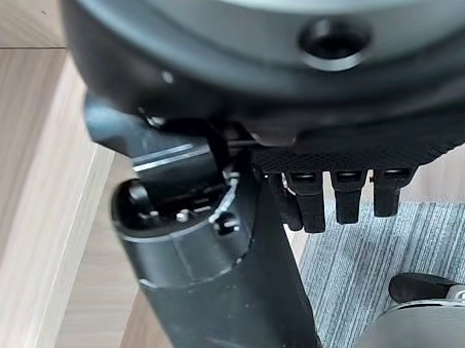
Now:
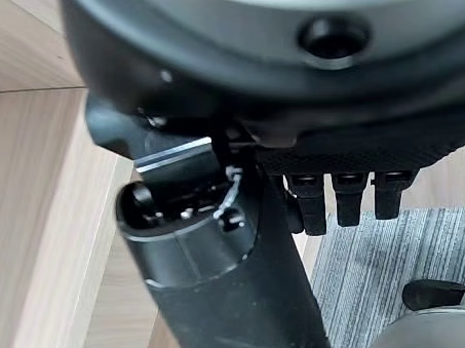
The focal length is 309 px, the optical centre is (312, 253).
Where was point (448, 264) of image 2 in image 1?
[435, 258]
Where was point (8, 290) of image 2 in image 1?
out of view
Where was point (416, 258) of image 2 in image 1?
[404, 251]
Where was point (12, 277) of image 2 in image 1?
out of view
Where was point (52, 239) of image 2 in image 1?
[28, 211]
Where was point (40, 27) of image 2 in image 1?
out of view
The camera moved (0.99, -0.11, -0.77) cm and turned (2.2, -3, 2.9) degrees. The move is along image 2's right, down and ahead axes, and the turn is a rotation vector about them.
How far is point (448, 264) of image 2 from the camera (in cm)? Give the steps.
In image 1: (435, 258)
Lens distortion: small
With the camera's turn undone = (435, 258) rotated by (-2.2, 3, -2.9) degrees = (455, 263)
Parallax in x = 455 - 448 = 7 px, too small to triangulate
Depth ~ 56.0 cm
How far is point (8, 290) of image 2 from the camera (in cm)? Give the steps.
In image 1: out of view, so can't triangulate
Depth ~ 32.3 cm
